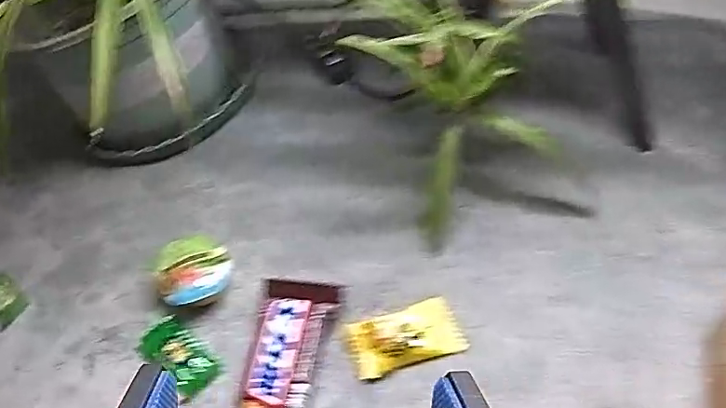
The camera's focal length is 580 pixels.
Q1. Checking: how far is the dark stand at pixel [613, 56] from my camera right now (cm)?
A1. From the viewpoint of this photo, the dark stand at pixel [613, 56] is 25.8 centimeters away.

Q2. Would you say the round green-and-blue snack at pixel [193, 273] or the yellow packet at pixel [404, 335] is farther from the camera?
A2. When the round green-and-blue snack at pixel [193, 273] and the yellow packet at pixel [404, 335] are compared by camera distance, the farther is the round green-and-blue snack.

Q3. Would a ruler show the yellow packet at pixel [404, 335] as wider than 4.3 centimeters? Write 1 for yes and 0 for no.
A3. 0

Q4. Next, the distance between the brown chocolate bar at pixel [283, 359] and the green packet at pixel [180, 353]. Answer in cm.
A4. The Euclidean distance from the brown chocolate bar at pixel [283, 359] to the green packet at pixel [180, 353] measures 6.3 centimeters.

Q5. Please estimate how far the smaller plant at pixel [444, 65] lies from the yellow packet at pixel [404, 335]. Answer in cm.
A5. The distance from the smaller plant at pixel [444, 65] to the yellow packet at pixel [404, 335] is 12.9 centimeters.

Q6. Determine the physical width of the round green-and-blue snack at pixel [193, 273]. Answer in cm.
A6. Edge to edge, the round green-and-blue snack at pixel [193, 273] spans 4.5 centimeters.

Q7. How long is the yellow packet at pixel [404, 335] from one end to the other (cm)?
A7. The longest measurement of the yellow packet at pixel [404, 335] is around 5.3 centimeters.

